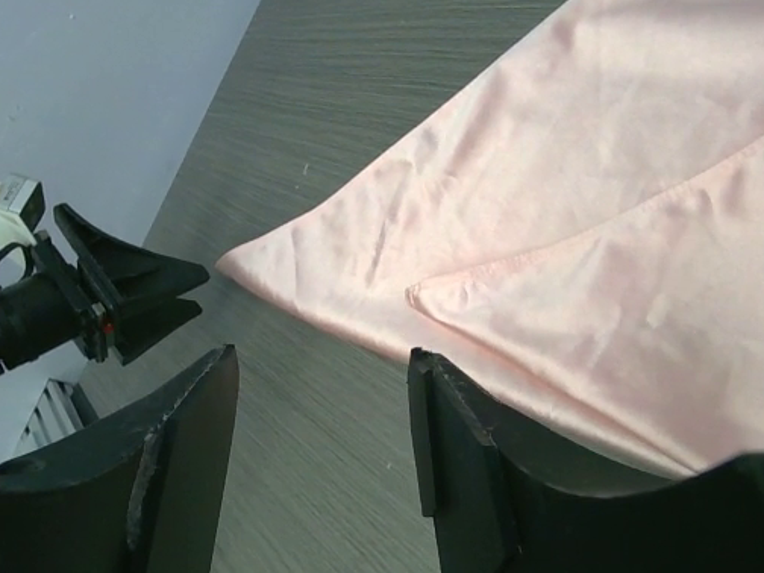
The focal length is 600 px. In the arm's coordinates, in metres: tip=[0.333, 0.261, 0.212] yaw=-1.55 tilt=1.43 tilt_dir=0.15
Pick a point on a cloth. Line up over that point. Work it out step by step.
Cloth: at (593, 232)
Going straight down, the gripper lands at: (609, 482)
Error right in the picture ≈ 0.021 m (as if seen from straight overhead; perspective puts the point's pixel left of the landing spot)
Error up in the picture ≈ 0.128 m
Picture right, in the arm's axes = (cos(yaw), sin(yaw)) = (cos(-1.55), sin(-1.55)) = (0.021, -1.000)
Picture up, in the arm's axes = (-sin(yaw), cos(yaw)) = (1.000, 0.021)
Move = error right · picture right + error up · picture up = 0.021 · (0.021, -1.000) + 0.128 · (1.000, 0.021) = (0.128, -0.018) m
New position = tip + move = (0.333, 0.261) + (0.128, -0.018) = (0.461, 0.243) m
Length of the move = √(0.128² + (-0.018)²) = 0.129 m
Lined up already (within 0.02 m)? 0.129 ≥ 0.02, so no
